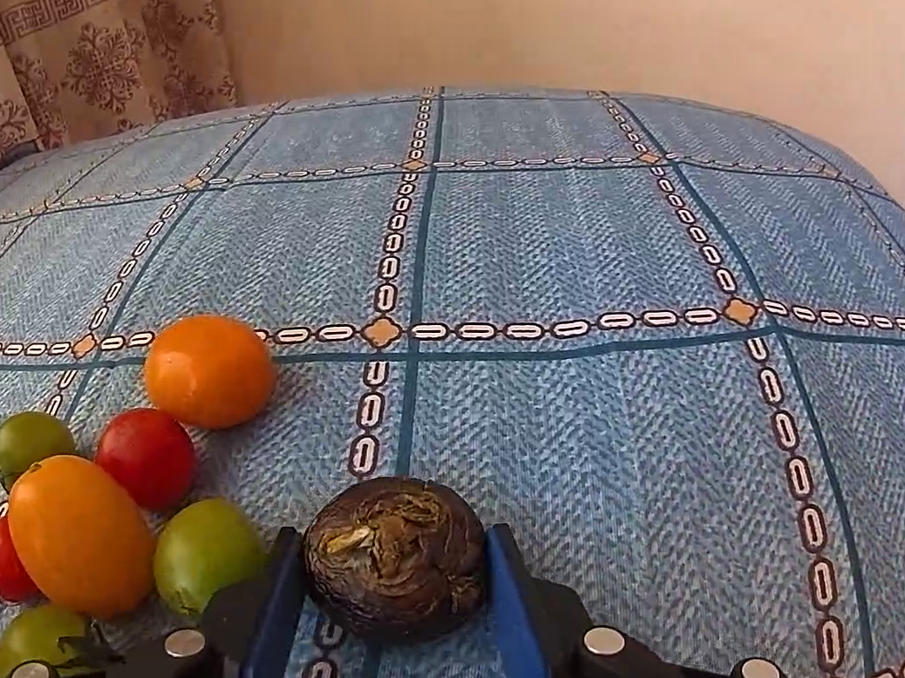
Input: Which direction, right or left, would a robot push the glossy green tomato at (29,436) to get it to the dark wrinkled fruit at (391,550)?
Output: Right
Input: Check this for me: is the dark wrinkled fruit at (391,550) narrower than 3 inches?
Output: Yes
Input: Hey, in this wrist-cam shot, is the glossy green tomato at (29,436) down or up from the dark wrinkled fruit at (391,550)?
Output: Up
